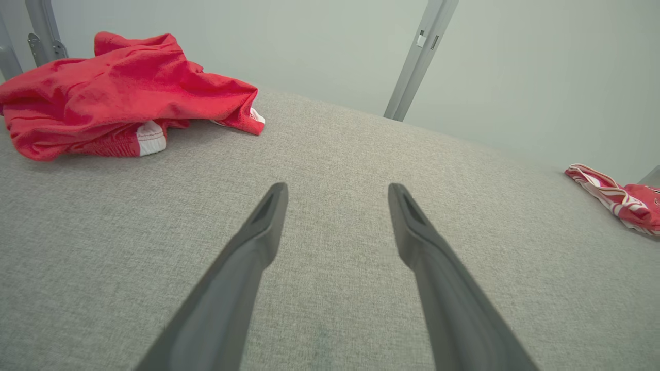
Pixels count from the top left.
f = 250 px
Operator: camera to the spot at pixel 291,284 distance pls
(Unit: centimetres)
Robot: 16.7cm
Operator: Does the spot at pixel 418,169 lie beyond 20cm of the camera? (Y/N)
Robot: Y
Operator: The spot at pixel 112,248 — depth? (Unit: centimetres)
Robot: 15.3cm
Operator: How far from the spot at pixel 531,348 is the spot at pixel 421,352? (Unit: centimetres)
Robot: 9.0cm
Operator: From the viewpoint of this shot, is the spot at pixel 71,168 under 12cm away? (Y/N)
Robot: N
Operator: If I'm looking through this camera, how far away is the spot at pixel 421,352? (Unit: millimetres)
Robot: 158mm
